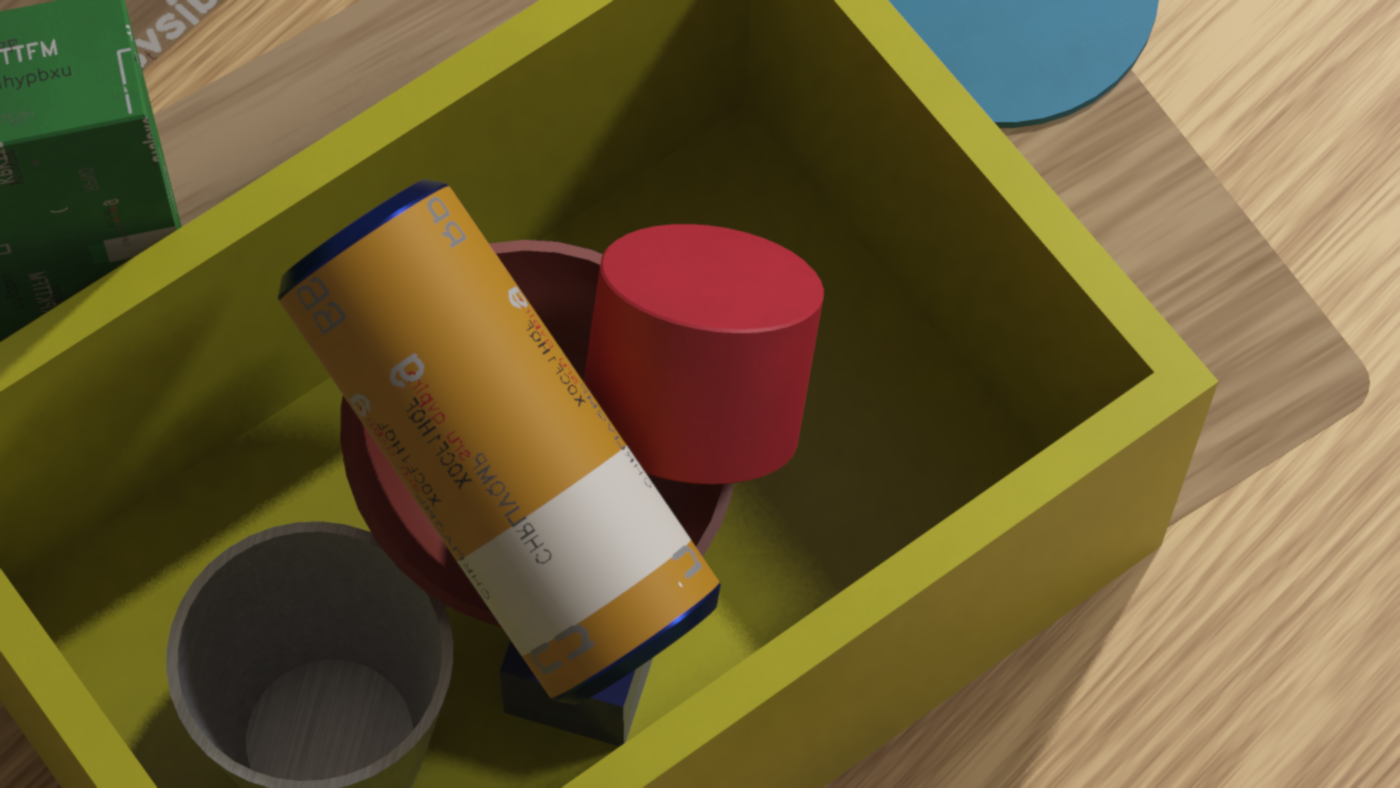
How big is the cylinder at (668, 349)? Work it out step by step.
True span ≈ 5.8 cm
Opposite edges: (590, 338), (810, 370)
Span in the image = √((810 − 590)² + (370 − 338)²) = 222 px
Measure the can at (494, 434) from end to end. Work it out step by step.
True span ≈ 13.3 cm
Opposite edges: (351, 224), (648, 659)
Span in the image = √((648 − 351)² + (659 − 224)²) = 527 px
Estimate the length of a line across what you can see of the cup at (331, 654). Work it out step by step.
True span ≈ 7.6 cm
Opposite edges: (167, 654), (452, 654)
Span in the image = 452 − 167 = 285 px
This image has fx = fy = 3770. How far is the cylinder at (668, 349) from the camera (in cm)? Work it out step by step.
Depth = focal length × true span / span in the image = 3770 × 5.8 / 222 = 98.5 cm
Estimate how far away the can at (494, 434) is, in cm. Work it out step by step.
Depth = focal length × true span / span in the image = 3770 × 13.3 / 527 = 95.1 cm
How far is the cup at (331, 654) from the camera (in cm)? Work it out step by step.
Depth = focal length × true span / span in the image = 3770 × 7.6 / 285 = 100.5 cm
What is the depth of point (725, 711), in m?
0.961
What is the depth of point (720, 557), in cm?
110.3
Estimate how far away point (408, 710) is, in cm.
107.9
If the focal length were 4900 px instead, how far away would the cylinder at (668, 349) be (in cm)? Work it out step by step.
Depth = focal length × true span / span in the image = 4900 × 5.8 / 222 = 128.0 cm
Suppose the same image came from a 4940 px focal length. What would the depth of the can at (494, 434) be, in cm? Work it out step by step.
Depth = focal length × true span / span in the image = 4940 × 13.3 / 527 = 124.7 cm
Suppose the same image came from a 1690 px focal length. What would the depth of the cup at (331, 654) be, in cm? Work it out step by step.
Depth = focal length × true span / span in the image = 1690 × 7.6 / 285 = 45.1 cm
